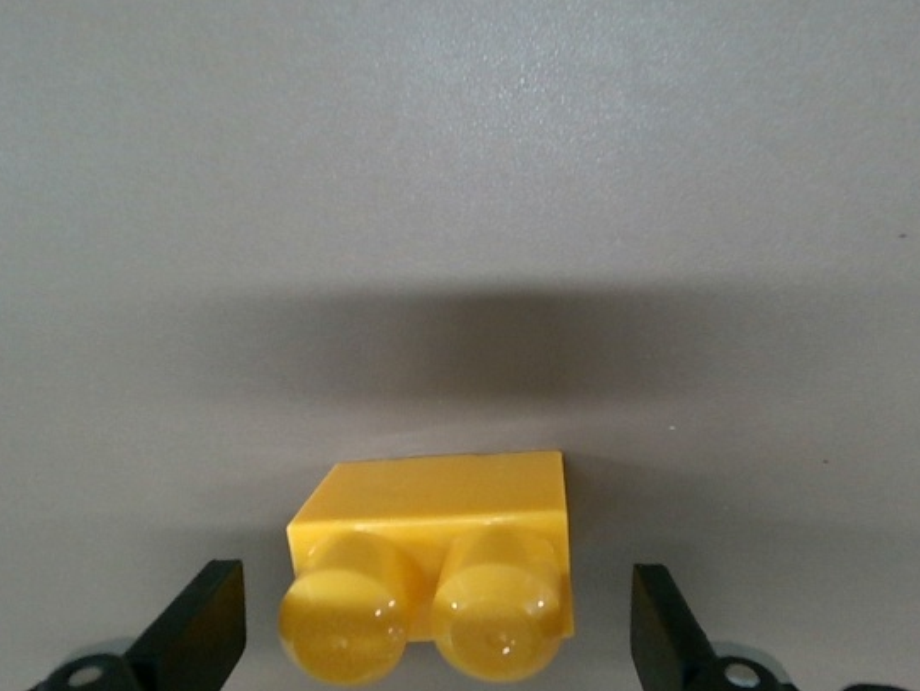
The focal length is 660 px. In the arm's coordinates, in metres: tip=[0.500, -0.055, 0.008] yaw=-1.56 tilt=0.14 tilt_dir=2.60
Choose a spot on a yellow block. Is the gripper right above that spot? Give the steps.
Yellow block: at (437, 547)
Spot straight below the gripper: (440, 578)
Error right in the picture ≈ 0.002 m
Error up in the picture ≈ 0.020 m
Picture right, in the arm's axes = (cos(yaw), sin(yaw)) = (cos(-1.56), sin(-1.56)) = (0.011, -1.000)
Picture up, in the arm's axes = (-sin(yaw), cos(yaw)) = (1.000, 0.011)
Move = error right × picture right + error up × picture up = 0.002 × (0.011, -1.000) + 0.020 × (1.000, 0.011) = (0.020, -0.002) m
Goal = tip + move = (0.500, -0.055) + (0.020, -0.002) = (0.520, -0.057) m
Distance to move = √(0.020² + (-0.002)²) = 0.02010 m
Lined up (within 0.02 m)? 0.02010 ≥ 0.02, so no
